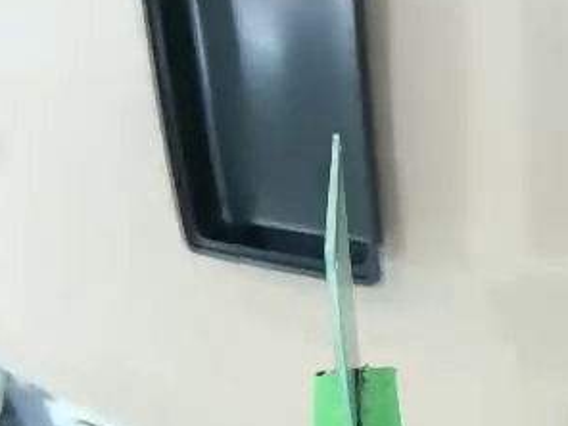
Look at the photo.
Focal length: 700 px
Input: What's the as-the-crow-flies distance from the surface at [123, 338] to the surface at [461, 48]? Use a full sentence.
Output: The distance separating the surface at [123, 338] and the surface at [461, 48] is roughly 38.4 cm.
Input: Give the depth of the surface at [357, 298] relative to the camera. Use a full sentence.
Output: Seen from the camera, the surface at [357, 298] lies at a depth of 40.8 cm.
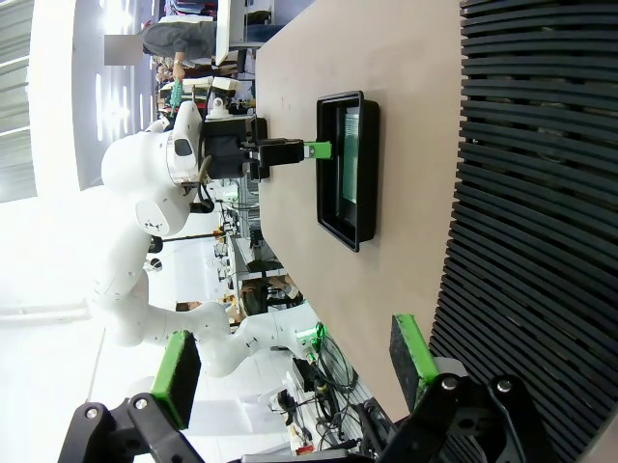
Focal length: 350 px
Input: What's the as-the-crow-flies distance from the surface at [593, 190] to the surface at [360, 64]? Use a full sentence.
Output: The distance separating the surface at [593, 190] and the surface at [360, 64] is roughly 33.8 cm.
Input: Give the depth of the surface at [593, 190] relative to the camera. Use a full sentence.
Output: Seen from the camera, the surface at [593, 190] lies at a depth of 14.4 cm.
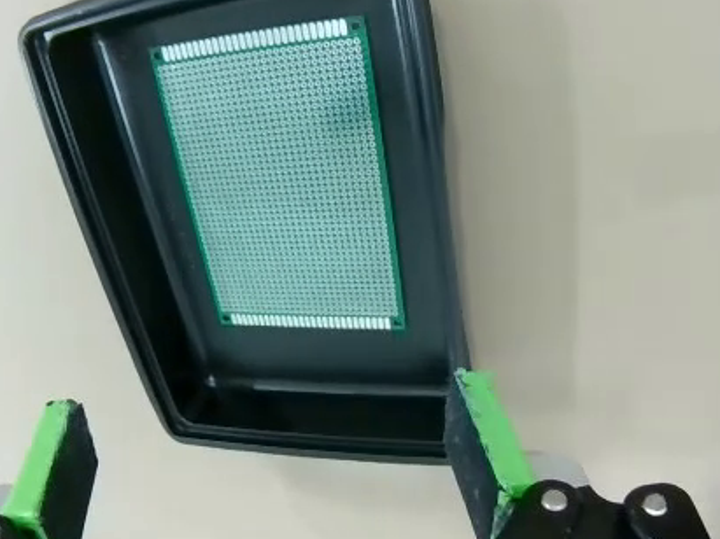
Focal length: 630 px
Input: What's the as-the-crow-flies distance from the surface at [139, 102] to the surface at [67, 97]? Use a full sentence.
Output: The distance separating the surface at [139, 102] and the surface at [67, 97] is roughly 2.9 cm.
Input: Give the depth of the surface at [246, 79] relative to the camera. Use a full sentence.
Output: Seen from the camera, the surface at [246, 79] lies at a depth of 21.0 cm.
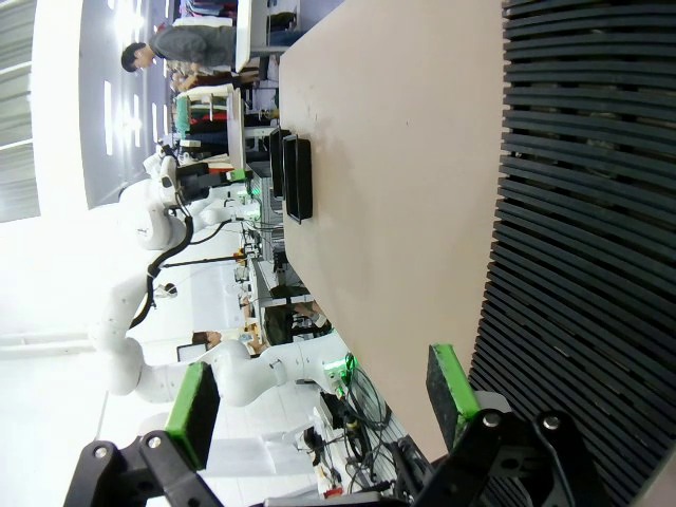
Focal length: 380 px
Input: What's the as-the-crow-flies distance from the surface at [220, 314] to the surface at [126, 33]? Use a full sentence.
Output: The distance separating the surface at [220, 314] and the surface at [126, 33] is roughly 487.9 cm.
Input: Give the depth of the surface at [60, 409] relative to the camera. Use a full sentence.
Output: Seen from the camera, the surface at [60, 409] lies at a depth of 302.6 cm.
